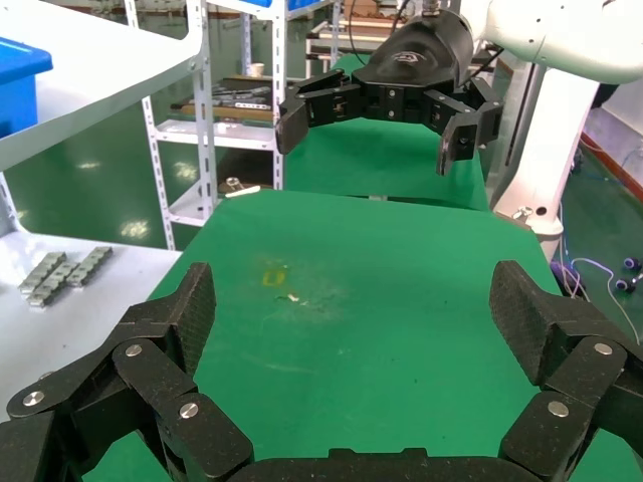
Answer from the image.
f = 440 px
Q1. Depth estimate for pixel [576, 243], please. (in centimeters) Answer in JSON.
A1. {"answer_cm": 268}

Q2. Pixel [41, 191] is how far from the camera? (in centimeters) Answer in JSON.
A2. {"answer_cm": 275}

Q3. How far off is pixel [634, 215] from pixel [450, 413]? (in centimeters) Answer in JSON.
A3. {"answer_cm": 330}

Q4. What's the depth of pixel [241, 300] in this frame? (in centimeters) Answer in JSON.
A4. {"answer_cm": 62}

Q5. From where this photo was taken, how far away is pixel [602, 209]? (in centimeters) Answer in JSON.
A5. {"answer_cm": 310}

Q6. need distance pixel [21, 280] to pixel [602, 209]
(in centimeters) Answer in JSON.
A6. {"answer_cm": 344}

Q7. Pixel [634, 215] is less than 210 cm from camera, true? Answer in JSON.
A7. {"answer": false}

Q8. Is the distance from the camera to pixel [450, 413] smaller than the distance from the camera to pixel [21, 280]? Answer in JSON.
A8. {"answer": true}

